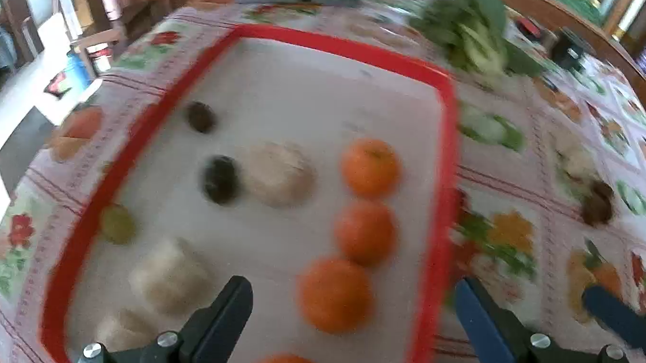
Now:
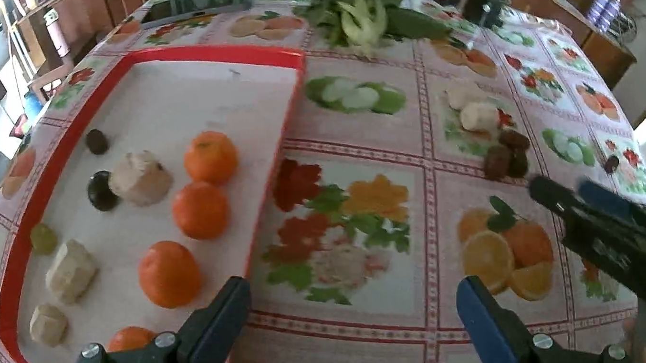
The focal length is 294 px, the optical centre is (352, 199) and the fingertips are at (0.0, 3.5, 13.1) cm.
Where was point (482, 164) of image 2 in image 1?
[581, 209]
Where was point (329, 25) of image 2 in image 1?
[452, 46]
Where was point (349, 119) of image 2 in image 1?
[483, 148]
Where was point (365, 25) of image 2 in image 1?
[493, 57]
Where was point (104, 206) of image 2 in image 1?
[222, 198]
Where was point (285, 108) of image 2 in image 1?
[437, 127]
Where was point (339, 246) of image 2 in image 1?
[486, 272]
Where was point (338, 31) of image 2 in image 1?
[461, 55]
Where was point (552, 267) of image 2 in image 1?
[621, 304]
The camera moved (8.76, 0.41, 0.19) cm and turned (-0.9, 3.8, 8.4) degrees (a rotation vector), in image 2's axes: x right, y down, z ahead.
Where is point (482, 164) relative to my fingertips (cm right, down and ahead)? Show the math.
Match in image 1: (581, 209)
Lens distortion: too large to triangulate
Depth ≈ 22.2 cm
Right of the camera ≈ 10.6 cm
Down from the camera ≈ -2.9 cm
From the fingertips = (right, down, depth) - fingertips = (10.6, -2.9, 22.2) - (0.0, 3.5, 13.1) = (10.6, -6.4, 9.1) cm
Between the fingers? no
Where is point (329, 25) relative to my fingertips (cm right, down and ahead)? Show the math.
Match in image 1: (452, 46)
Lens distortion: too large to triangulate
Depth ≈ 27.8 cm
Right of the camera ≈ -2.5 cm
Down from the camera ≈ -18.9 cm
From the fingertips = (right, down, depth) - fingertips = (-2.5, -18.9, 27.8) - (0.0, 3.5, 13.1) = (-2.5, -22.4, 14.7) cm
Between the fingers? no
